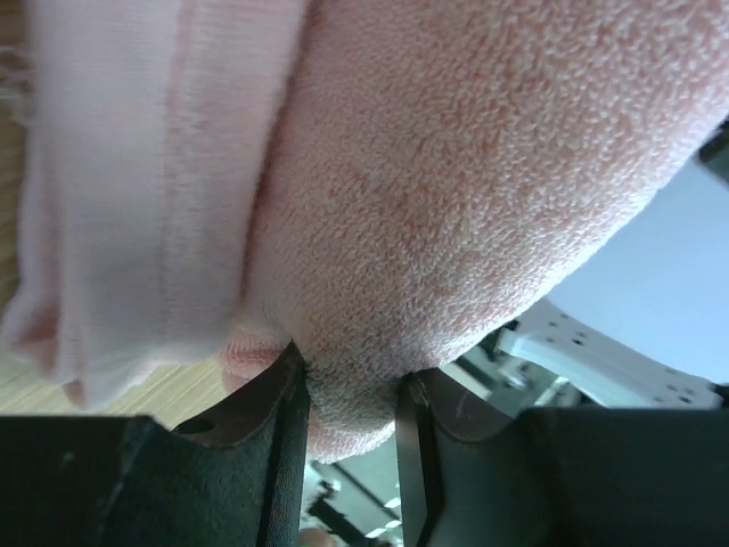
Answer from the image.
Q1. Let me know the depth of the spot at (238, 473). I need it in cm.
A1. 5.3 cm

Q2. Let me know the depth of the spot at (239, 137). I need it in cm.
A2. 9.9 cm

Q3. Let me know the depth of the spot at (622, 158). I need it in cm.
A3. 7.7 cm

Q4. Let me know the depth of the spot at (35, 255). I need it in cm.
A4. 9.2 cm

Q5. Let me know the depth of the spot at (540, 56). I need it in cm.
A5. 7.2 cm

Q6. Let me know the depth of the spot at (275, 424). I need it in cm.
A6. 6.7 cm

